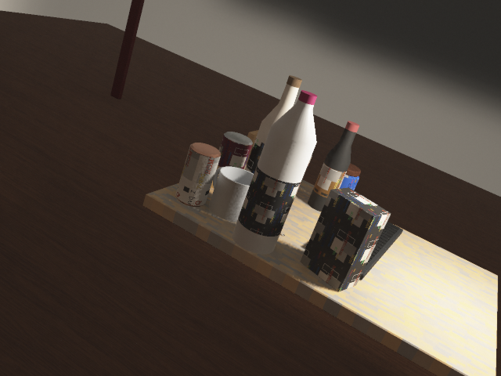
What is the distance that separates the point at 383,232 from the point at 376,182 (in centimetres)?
298.2

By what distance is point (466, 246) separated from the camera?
11.250 feet

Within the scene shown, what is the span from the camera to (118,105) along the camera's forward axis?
3751 mm

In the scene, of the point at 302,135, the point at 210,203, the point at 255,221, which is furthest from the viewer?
the point at 210,203

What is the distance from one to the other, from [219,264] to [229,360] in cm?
58.0

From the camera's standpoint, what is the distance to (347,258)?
0.905 meters

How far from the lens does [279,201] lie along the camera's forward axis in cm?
91.4

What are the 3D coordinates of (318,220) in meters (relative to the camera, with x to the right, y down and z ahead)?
(0.129, 0.061, 0.943)

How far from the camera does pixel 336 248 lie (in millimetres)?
920

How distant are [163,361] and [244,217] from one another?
0.825 m

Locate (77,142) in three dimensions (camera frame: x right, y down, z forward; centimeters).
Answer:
(-99.4, -25.8, 286.9)

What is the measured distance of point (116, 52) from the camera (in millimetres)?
5411

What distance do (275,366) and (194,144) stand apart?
996 mm

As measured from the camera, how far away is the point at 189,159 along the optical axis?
101.6 cm

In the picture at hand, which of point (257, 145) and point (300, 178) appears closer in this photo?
point (300, 178)

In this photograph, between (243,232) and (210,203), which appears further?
(210,203)

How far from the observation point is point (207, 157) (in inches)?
39.40
